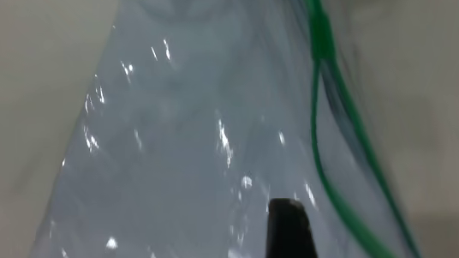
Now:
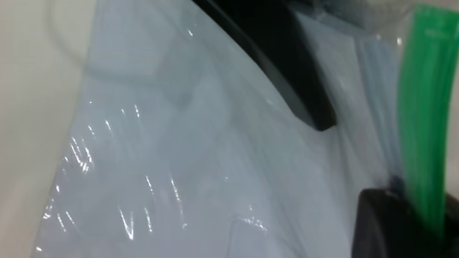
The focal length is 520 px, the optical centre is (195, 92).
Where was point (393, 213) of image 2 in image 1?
on the gripper
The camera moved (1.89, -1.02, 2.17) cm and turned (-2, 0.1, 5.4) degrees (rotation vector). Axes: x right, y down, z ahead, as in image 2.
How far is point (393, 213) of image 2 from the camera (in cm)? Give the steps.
Same point in image 1: it moves with the camera, so can't triangulate
Estimated depth ≈ 11.4 cm
